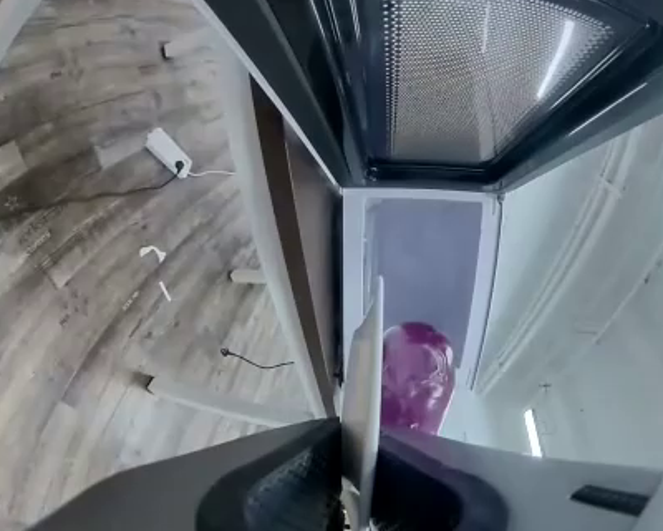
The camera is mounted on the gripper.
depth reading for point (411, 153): 10.1 inches
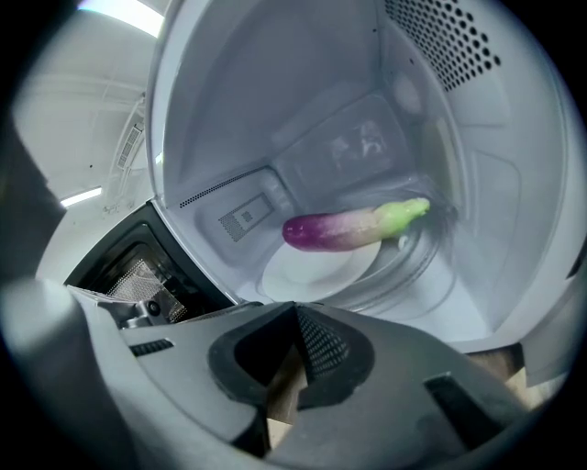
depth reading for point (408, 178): 7.8 inches
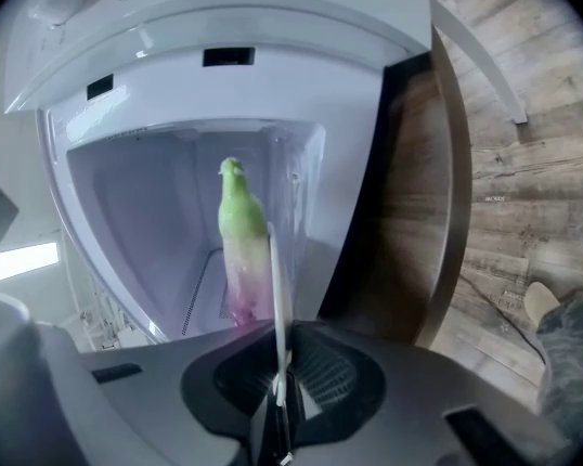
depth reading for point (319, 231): 4.4 inches
